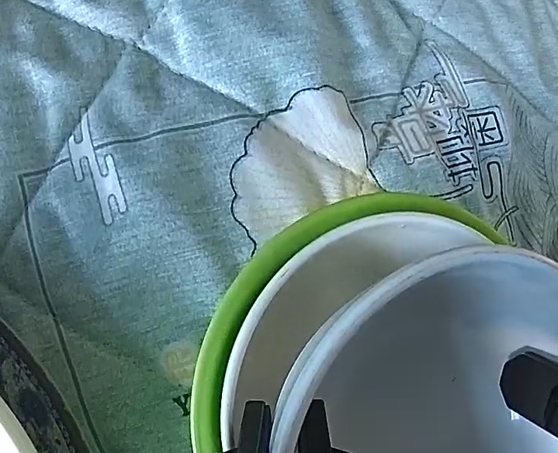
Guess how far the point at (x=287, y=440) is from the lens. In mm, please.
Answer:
89
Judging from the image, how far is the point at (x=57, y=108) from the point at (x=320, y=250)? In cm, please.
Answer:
11.5
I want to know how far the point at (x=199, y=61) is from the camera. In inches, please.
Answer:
7.1
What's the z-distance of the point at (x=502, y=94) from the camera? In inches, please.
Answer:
8.7
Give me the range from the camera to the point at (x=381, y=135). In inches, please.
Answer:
7.7
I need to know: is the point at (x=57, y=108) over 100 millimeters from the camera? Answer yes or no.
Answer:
yes
